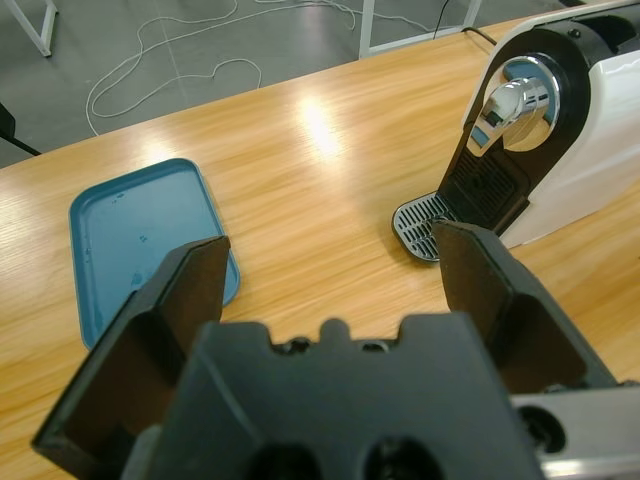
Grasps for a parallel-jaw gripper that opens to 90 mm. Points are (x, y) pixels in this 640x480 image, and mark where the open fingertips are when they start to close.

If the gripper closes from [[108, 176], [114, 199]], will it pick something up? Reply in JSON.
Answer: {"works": true}

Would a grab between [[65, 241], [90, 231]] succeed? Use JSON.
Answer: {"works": true}

